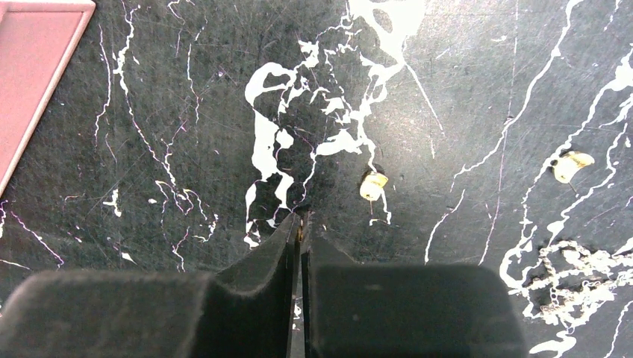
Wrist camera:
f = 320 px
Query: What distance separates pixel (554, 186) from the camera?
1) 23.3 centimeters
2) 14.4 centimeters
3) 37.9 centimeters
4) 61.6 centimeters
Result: 2
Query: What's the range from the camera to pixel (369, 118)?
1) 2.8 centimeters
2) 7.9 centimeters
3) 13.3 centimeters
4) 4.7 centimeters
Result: 3
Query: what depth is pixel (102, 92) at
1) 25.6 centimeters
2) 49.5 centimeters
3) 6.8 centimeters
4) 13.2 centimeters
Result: 4
